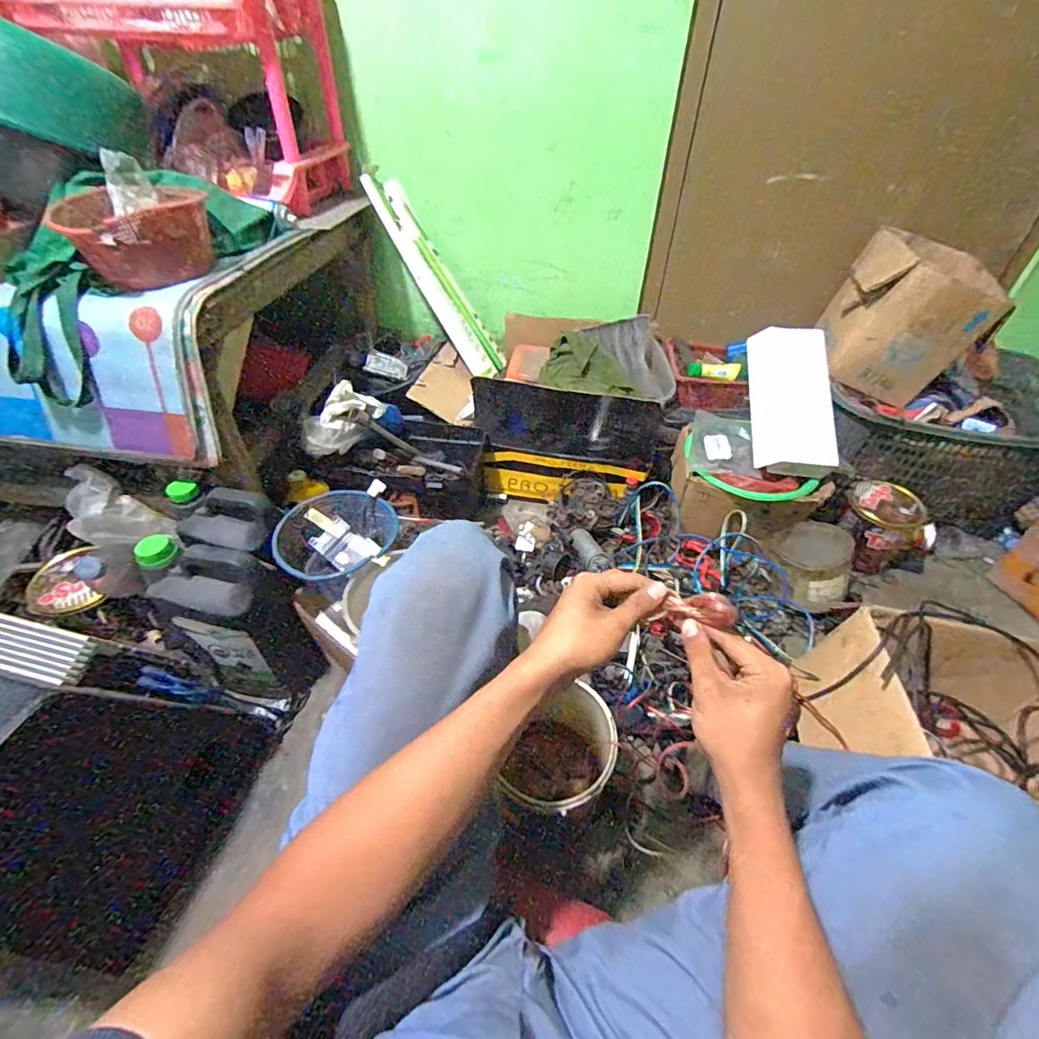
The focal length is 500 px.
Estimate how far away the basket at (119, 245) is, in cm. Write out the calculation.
Opposite edges: (44, 224), (209, 225)
Real size ≈ 26.3 cm
Apparent size = √((209 − 44)² + (225 − 224)²) = 165 px
Depth = focal length × real size ÷ apparent size = 500 × 26.3 ÷ 165 = 79.7 cm
